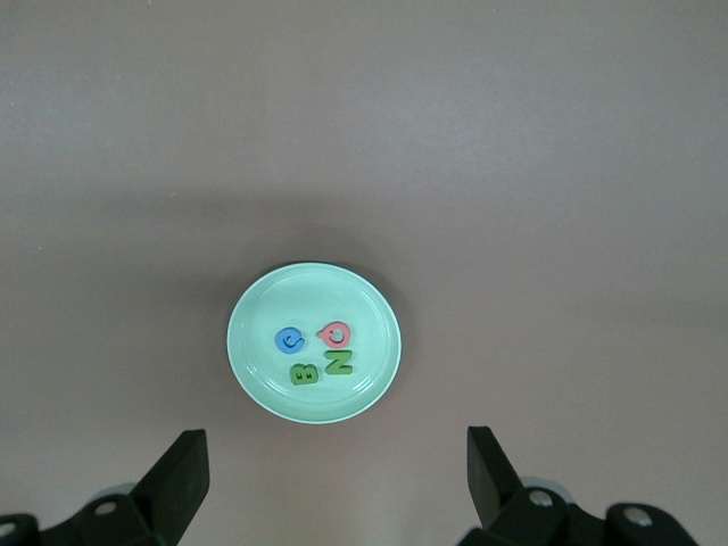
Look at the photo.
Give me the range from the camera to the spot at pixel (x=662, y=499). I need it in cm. roughly 57.6 cm
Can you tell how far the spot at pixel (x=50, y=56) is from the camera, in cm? roughly 45.2 cm
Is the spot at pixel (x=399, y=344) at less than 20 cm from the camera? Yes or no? no
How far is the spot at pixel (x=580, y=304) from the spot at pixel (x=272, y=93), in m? roughly 0.417 m
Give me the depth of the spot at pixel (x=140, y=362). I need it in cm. roughly 53.5 cm
